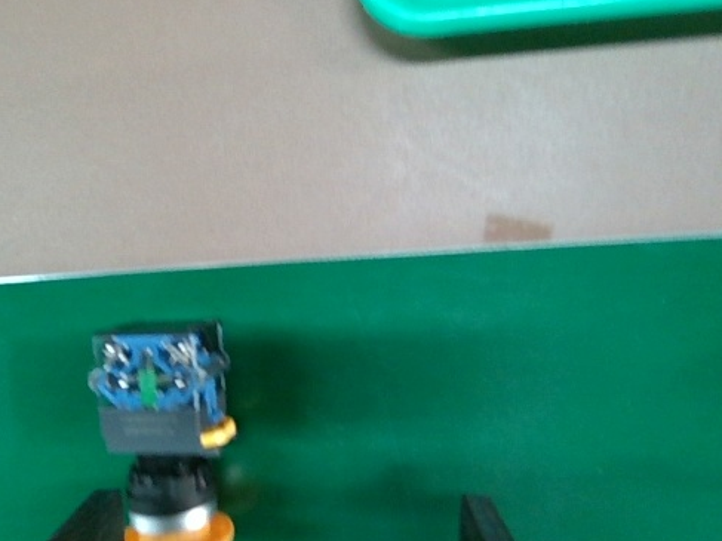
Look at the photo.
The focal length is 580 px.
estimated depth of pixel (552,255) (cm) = 18.8
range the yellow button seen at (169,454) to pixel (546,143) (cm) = 19.7
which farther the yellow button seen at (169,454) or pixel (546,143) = pixel (546,143)
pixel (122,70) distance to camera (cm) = 26.8
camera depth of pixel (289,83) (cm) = 26.3
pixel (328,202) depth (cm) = 26.3
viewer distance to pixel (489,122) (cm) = 25.6
